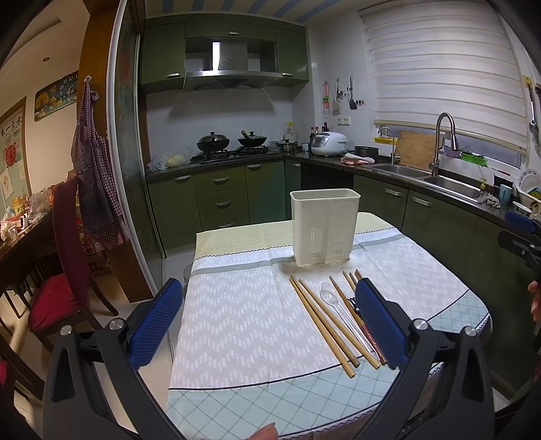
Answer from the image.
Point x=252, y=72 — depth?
159 centimeters

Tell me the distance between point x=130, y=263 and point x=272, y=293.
119 centimeters

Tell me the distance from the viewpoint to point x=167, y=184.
158 centimeters

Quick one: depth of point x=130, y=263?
114 centimeters

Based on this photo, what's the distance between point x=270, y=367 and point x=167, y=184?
166 centimeters

